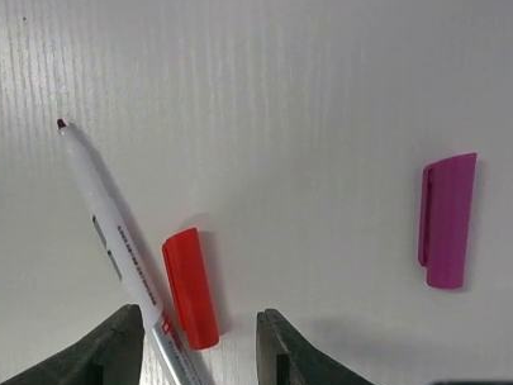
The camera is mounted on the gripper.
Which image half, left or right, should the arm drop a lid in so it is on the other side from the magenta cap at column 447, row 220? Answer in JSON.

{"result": "left"}

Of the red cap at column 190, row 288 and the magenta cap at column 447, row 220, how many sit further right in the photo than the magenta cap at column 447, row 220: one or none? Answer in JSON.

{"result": "none"}

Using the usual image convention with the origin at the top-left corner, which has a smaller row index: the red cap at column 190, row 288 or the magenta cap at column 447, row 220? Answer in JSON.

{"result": "the magenta cap"}

